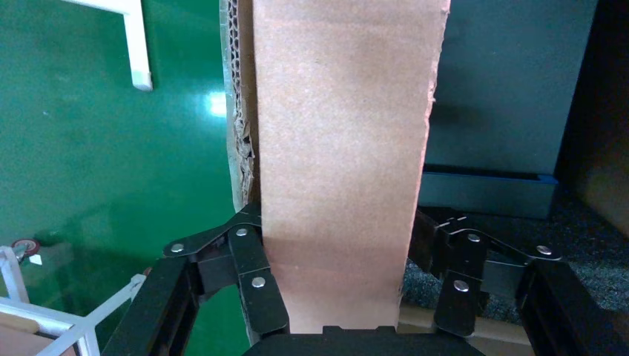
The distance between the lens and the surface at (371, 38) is 101 mm.
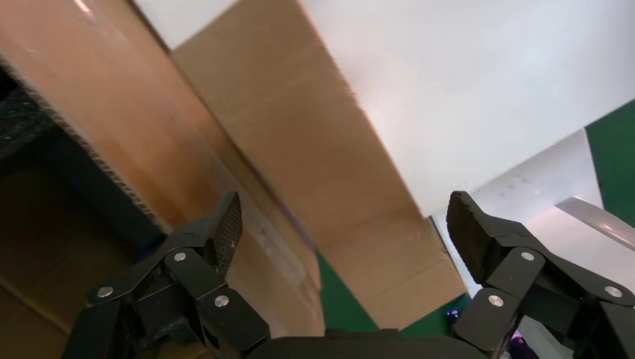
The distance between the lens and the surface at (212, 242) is 120 mm.
